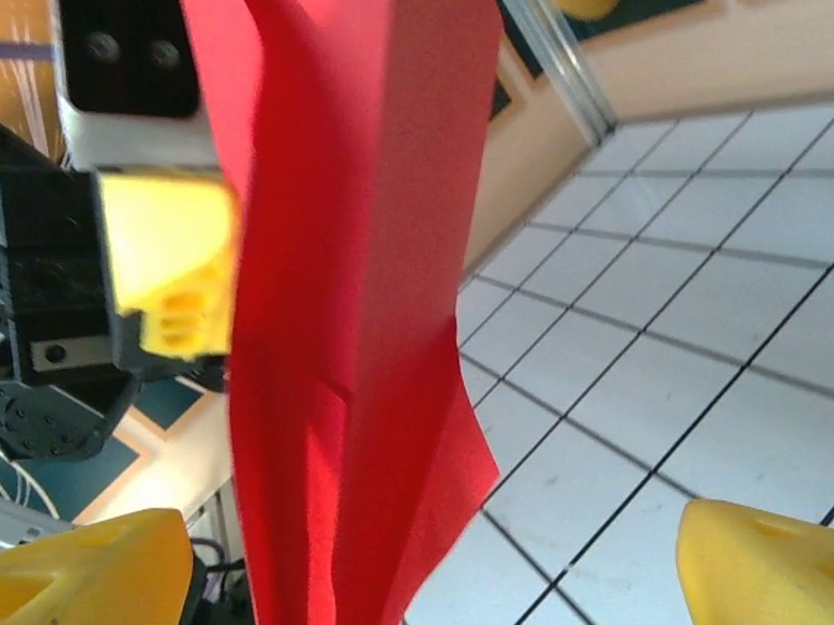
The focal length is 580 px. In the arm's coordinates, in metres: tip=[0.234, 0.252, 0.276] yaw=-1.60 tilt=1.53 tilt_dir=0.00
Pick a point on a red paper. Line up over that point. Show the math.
Red paper: at (334, 169)
Where the gripper would land: below the image
Error right in the image ≈ 0.018 m
Error up in the image ≈ 0.026 m
Image right, in the arm's axes = (cos(yaw), sin(yaw)) = (cos(-1.60), sin(-1.60)) = (-0.029, -1.000)
Image up, in the arm's axes = (-sin(yaw), cos(yaw)) = (1.000, -0.029)
Move = error right × image right + error up × image up = 0.018 × (-0.029, -1.000) + 0.026 × (1.000, -0.029) = (0.025, -0.019) m
Target = tip + move = (0.234, 0.252) + (0.025, -0.019) = (0.259, 0.233) m
Length of the move = √(0.025² + (-0.019)²) = 0.031 m
Already lined up (within 0.02 m)? 0.031 ≥ 0.02, so no
